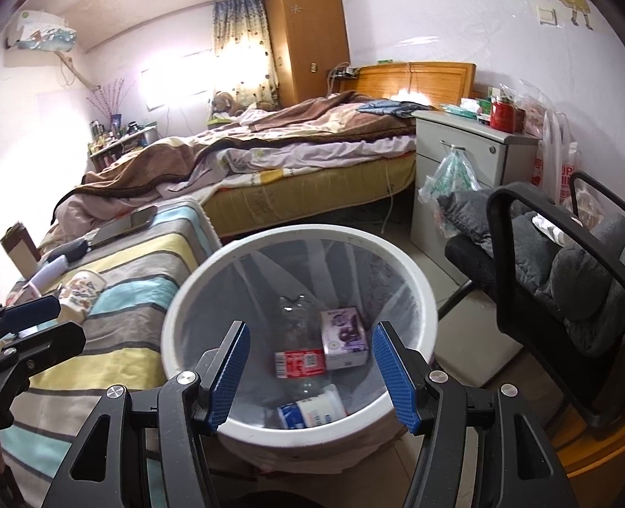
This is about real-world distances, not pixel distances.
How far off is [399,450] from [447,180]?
0.750 metres

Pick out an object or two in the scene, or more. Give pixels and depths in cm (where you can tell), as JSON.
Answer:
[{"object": "unmade bed", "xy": [273, 153], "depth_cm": 88.6}, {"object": "white trash bin", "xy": [189, 287], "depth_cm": 23.7}, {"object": "red label", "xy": [298, 362], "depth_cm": 26.6}, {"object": "purple box", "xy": [342, 339], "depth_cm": 28.6}, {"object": "blue label", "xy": [310, 409], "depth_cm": 22.1}, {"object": "grey padded chair", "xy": [566, 270]}]

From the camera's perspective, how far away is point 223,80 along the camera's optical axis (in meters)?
2.162

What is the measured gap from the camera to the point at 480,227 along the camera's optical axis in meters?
0.386

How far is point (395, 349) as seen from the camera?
3.55 inches

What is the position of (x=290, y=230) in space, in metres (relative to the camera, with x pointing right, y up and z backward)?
(-0.025, 0.028, -0.299)

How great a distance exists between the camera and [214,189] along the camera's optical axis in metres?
0.773

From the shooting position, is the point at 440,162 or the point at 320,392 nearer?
the point at 320,392

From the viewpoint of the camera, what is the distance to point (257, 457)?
0.178 meters

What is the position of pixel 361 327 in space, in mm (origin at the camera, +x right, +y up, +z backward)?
(60, -89, -300)

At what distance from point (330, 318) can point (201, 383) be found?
253mm

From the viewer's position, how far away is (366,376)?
0.886ft

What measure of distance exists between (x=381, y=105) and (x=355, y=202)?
48.8 cm

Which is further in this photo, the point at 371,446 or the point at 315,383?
the point at 315,383

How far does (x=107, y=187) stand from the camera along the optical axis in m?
0.708

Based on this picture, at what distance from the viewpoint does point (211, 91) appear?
2163 mm

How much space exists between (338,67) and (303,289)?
6.853 feet

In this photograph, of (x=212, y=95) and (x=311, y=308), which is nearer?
(x=311, y=308)
